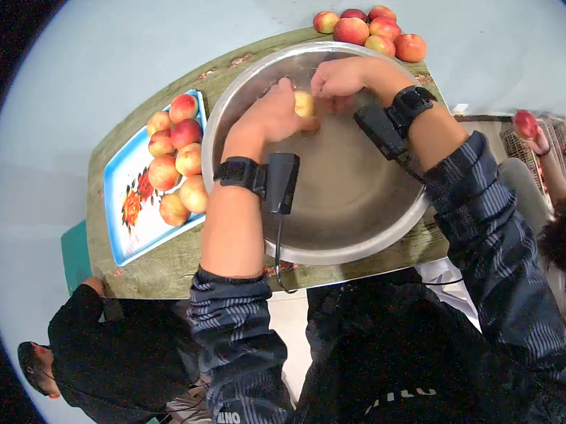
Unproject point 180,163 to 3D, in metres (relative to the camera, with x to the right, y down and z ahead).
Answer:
(-0.201, -0.093, 0.381)

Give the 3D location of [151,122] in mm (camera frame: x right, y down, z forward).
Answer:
(-325, -216, 426)

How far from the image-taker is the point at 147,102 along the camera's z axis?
53.4 centimetres

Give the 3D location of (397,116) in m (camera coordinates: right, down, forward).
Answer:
(0.126, -0.112, 0.206)

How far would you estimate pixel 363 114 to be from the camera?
0.763 feet

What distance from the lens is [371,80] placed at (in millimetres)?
225

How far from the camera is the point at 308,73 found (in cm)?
32.1

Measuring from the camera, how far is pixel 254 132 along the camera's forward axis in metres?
0.261

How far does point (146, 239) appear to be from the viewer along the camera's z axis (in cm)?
46.6

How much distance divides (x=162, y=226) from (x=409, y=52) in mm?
663

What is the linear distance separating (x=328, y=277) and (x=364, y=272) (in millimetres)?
61

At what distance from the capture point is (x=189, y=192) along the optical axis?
36.1cm

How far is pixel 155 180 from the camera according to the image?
1.283 feet

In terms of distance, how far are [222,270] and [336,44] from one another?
0.358m

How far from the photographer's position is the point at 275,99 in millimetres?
291

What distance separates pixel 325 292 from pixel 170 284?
0.361 m
